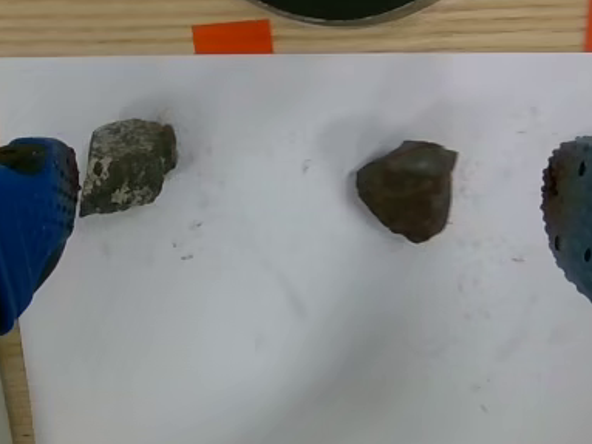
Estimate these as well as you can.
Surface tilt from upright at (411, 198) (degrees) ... 52
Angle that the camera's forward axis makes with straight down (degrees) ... 21
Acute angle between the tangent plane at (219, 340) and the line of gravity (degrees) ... 90
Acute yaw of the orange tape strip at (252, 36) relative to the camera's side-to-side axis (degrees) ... 1
